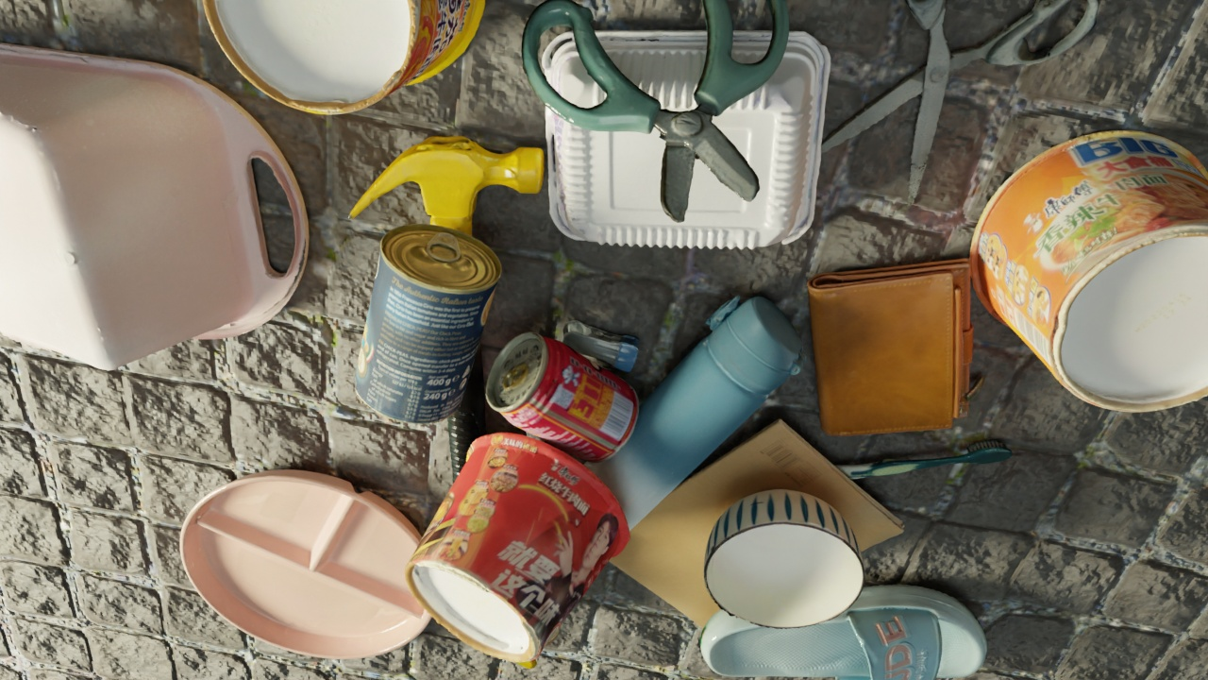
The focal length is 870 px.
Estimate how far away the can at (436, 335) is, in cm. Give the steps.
Edges: (445, 227), (407, 422)
Physical size ≈ 12.9 cm
Size in the image = √((445 − 407)² + (422 − 227)²) = 199 px
Depth = focal length × physical size ÷ size in the image = 870 × 12.9 ÷ 199 = 56.4 cm
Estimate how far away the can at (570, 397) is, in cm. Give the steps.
Edges: (496, 358), (629, 437)
Physical size ≈ 10.9 cm
Size in the image = √((629 − 496)² + (437 − 358)²) = 155 px
Depth = focal length × physical size ÷ size in the image = 870 × 10.9 ÷ 155 = 61.2 cm
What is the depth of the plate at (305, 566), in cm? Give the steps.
Edges: (180, 545), (418, 545)
Physical size ≈ 21.3 cm
Size in the image = 418 − 180 = 238 px
Depth = focal length × physical size ÷ size in the image = 870 × 21.3 ÷ 238 = 77.9 cm
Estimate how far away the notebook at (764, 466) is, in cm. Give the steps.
Edges: (612, 563), (902, 526)
Physical size ≈ 24.1 cm
Size in the image = √((902 − 612)² + (563 − 526)²) = 292 px
Depth = focal length × physical size ÷ size in the image = 870 × 24.1 ÷ 292 = 71.8 cm
